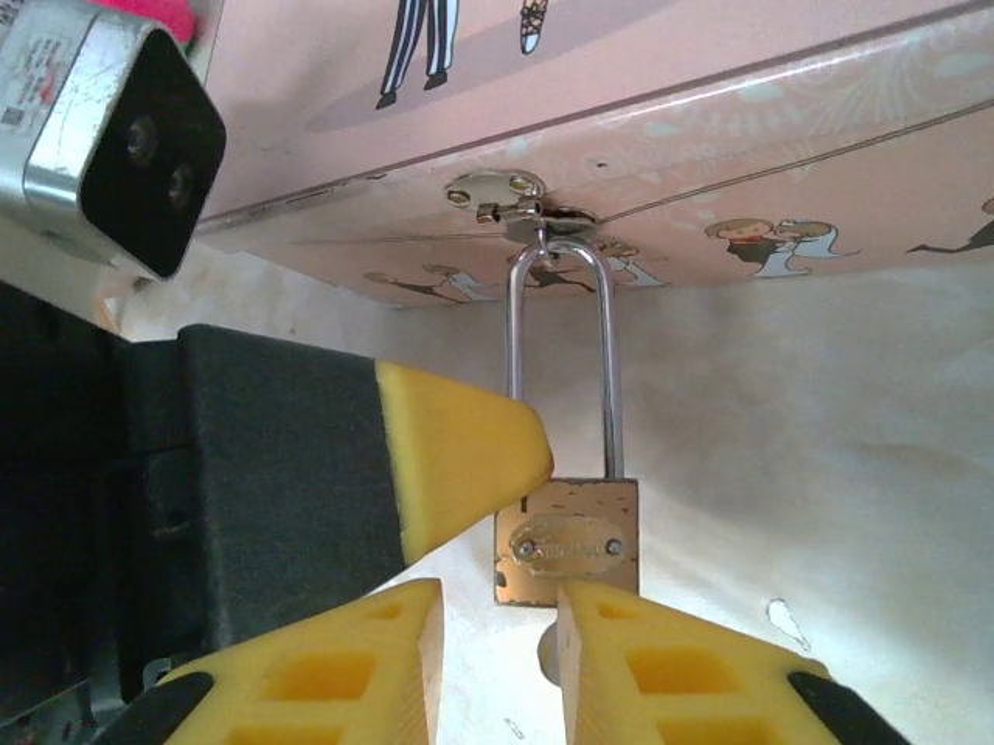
The arm brings its fingertips to the pink tin box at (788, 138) by translating the gripper 45 millimetres to the right, 65 millimetres up and 33 millimetres forward.
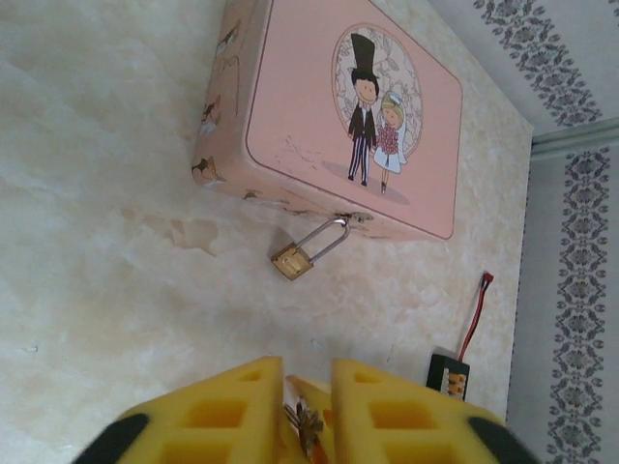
The arm brings its fingertips to the pink tin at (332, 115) by translating the gripper 19 millimetres to the right, 28 millimetres up and 223 millimetres forward.
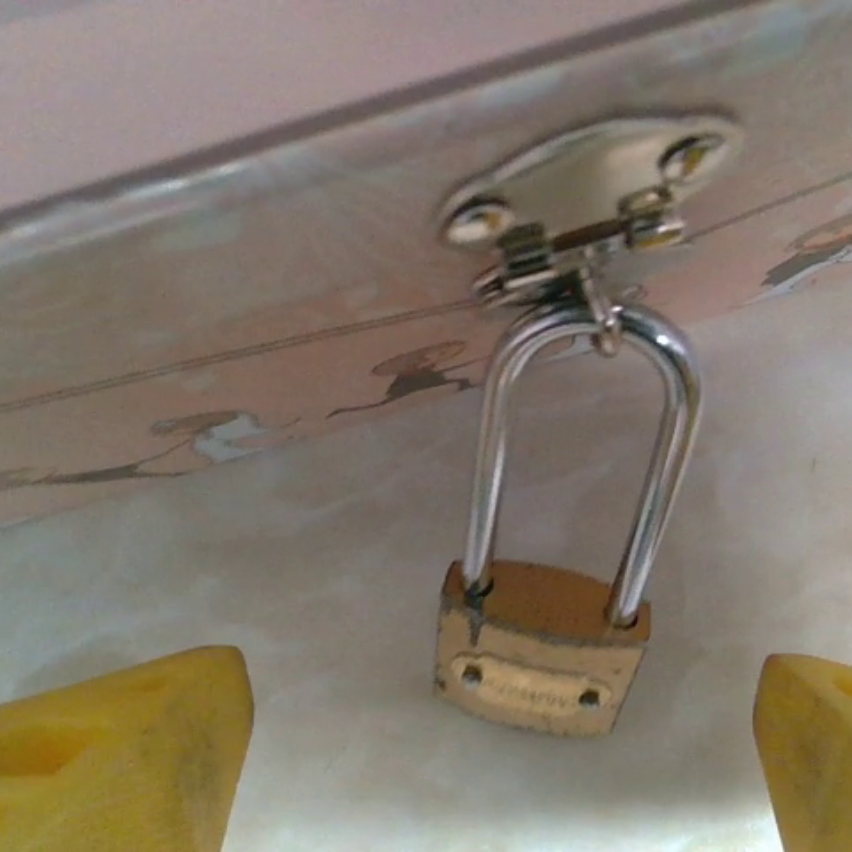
The arm brings its fingertips to the brass padlock by translating the gripper 5 millimetres to the right, 3 millimetres up and 5 millimetres forward.
